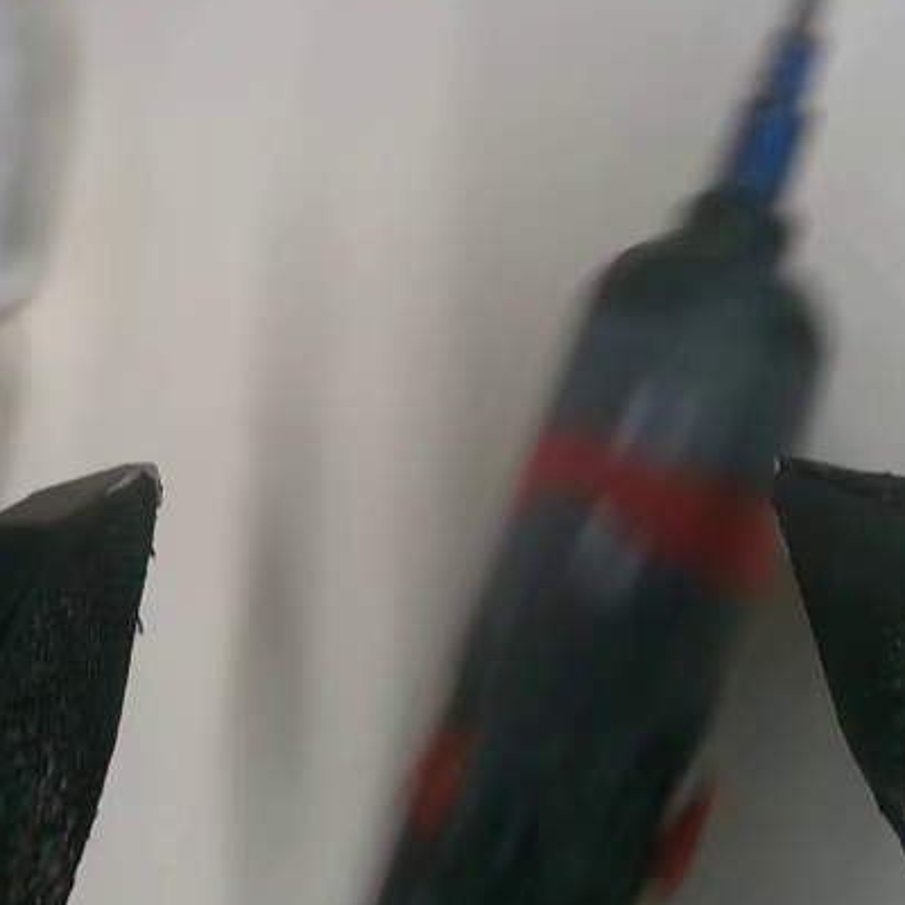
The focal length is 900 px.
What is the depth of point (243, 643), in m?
0.16
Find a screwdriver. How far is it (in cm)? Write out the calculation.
Pixel: (632, 559)
Edges: (557, 386), (771, 464)
Span in the image = √((771 - 557)² + (464 - 386)²) = 228 px
Physical span ≈ 2.5 cm
Depth = focal length × physical span / span in the image = 900 × 2.5 / 228 = 9.9 cm
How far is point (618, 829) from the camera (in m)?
0.09
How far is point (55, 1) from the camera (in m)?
0.22
